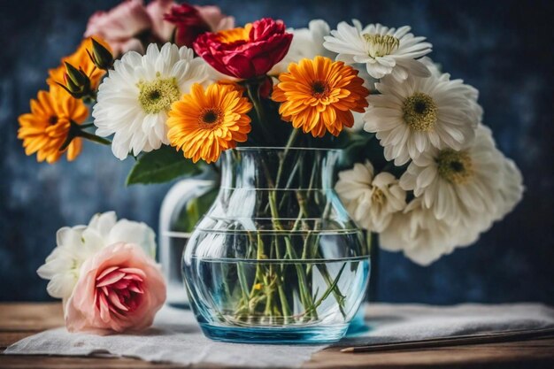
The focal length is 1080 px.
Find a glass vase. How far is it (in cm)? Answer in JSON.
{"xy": [276, 250], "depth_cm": 95.6}
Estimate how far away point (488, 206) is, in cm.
105.2
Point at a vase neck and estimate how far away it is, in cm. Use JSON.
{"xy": [279, 168], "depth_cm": 97.8}
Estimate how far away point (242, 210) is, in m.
0.975
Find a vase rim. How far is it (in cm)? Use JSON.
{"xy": [283, 149], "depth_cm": 97.7}
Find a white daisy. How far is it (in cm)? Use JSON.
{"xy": [88, 248], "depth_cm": 104.7}
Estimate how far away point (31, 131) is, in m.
1.026
